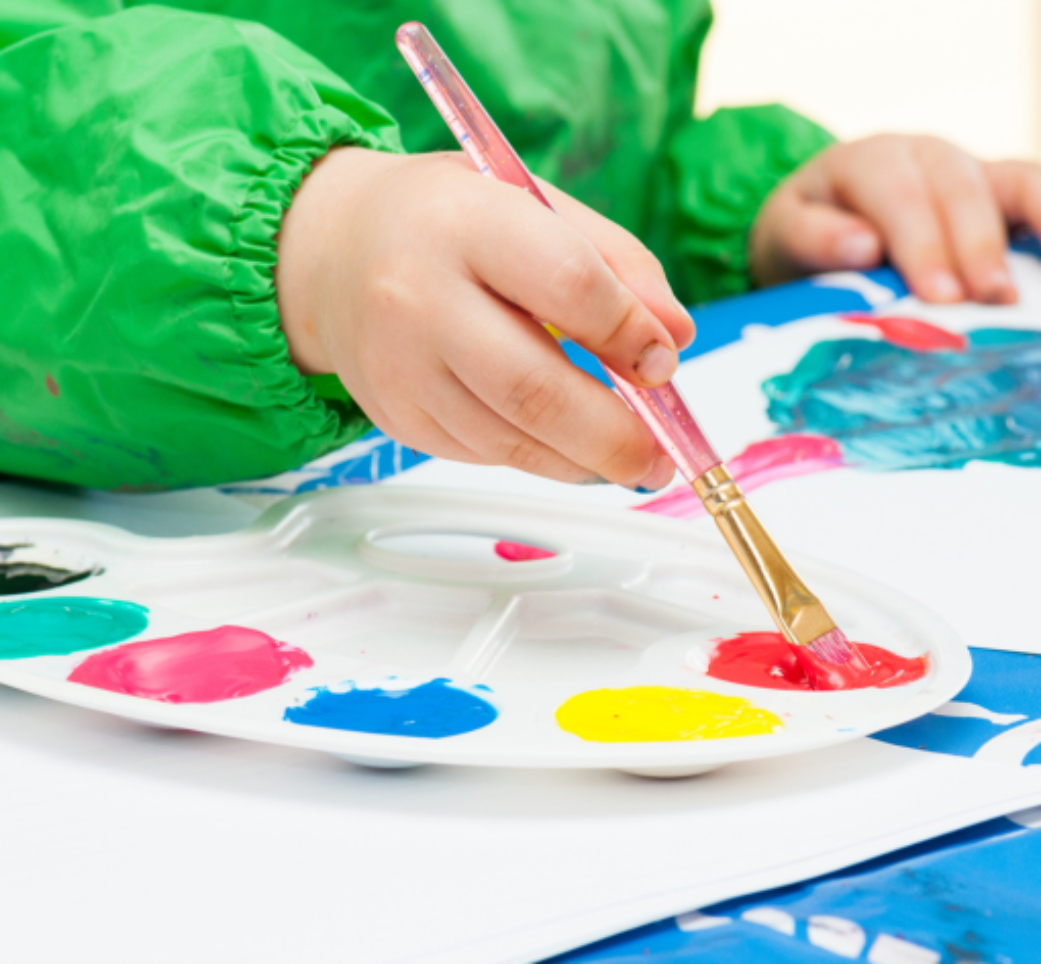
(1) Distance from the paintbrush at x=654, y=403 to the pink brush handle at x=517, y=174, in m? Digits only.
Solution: 0.053
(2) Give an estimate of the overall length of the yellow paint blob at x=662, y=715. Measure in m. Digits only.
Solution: 0.038
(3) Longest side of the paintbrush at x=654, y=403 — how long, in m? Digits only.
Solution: 0.150
